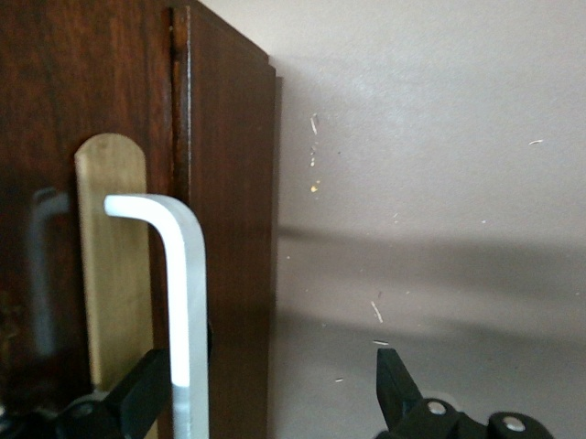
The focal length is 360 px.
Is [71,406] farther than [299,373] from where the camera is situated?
No

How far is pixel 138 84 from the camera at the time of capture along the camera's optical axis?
134 millimetres

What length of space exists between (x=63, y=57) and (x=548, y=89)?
0.788 feet

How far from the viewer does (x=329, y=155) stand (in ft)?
0.827

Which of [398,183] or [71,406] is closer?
[71,406]

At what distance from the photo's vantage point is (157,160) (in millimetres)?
148

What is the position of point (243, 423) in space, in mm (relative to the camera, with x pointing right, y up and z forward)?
(-37, -140, 245)

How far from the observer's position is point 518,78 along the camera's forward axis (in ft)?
0.684

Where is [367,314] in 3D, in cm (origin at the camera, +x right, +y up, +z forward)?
(5.3, -6.7, 26.1)

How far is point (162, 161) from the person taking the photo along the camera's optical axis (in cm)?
15.1

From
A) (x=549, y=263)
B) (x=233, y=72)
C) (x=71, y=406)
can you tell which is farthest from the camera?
(x=549, y=263)

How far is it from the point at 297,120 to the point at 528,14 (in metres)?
0.150

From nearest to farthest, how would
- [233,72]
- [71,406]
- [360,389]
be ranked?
[71,406] < [233,72] < [360,389]

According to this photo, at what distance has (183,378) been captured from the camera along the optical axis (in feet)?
0.405

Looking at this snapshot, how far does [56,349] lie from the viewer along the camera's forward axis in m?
0.110

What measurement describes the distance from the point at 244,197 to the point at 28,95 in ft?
0.430

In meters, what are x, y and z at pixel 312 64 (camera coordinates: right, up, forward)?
(0.012, 0.111, 0.246)

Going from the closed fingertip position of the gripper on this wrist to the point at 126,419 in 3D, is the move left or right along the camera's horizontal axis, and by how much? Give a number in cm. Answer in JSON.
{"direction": "left", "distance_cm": 4.5}

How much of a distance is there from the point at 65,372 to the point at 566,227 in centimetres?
26.2

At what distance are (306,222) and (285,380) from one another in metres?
0.134

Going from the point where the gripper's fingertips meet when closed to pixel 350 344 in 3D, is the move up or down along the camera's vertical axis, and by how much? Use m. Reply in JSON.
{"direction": "down", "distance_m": 0.030}

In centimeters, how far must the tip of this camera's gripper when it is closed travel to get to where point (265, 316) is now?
11.0

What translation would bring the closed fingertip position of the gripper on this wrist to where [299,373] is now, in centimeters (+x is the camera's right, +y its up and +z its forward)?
(1.4, -5.9, 12.2)

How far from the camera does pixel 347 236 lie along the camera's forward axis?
0.843ft

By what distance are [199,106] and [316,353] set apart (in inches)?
8.03

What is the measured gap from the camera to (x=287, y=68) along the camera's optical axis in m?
0.252

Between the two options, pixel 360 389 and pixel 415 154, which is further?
pixel 360 389
